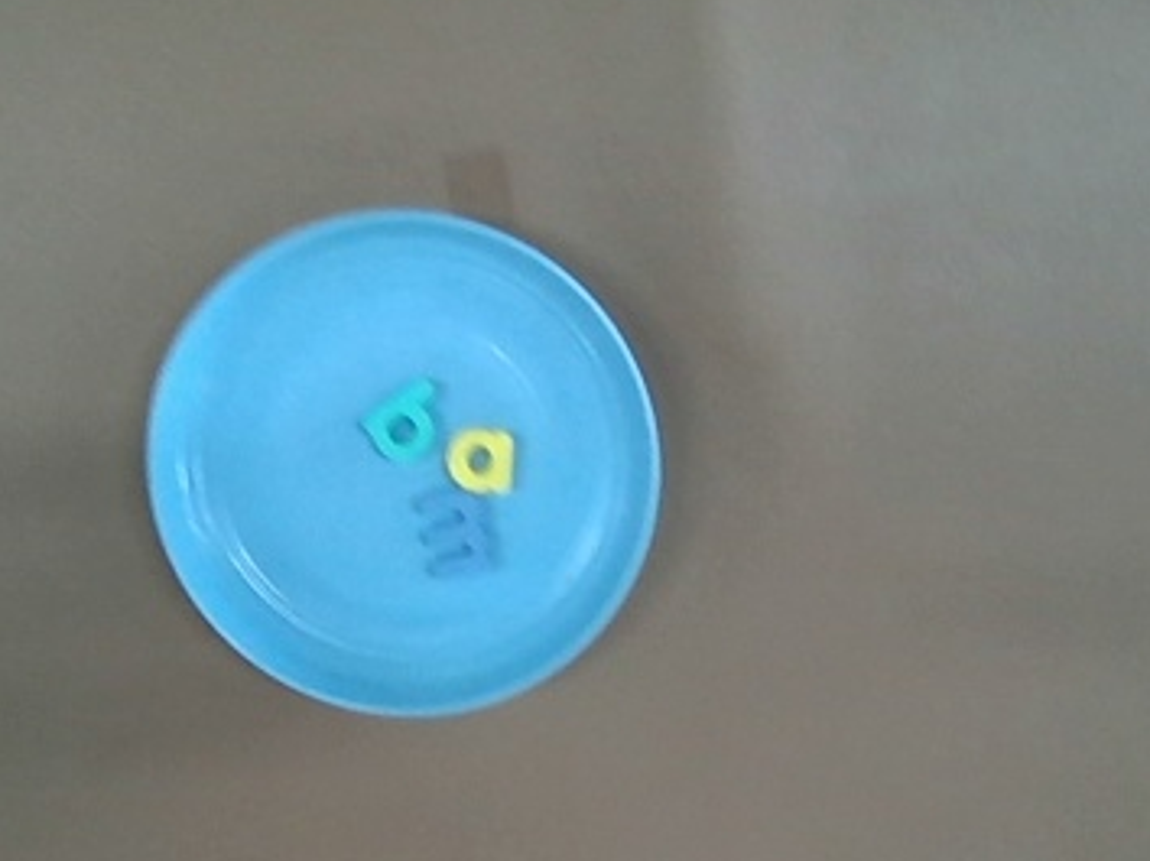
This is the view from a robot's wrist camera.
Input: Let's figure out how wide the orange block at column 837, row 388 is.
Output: There isn't an orange block in this view.
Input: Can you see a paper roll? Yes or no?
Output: no
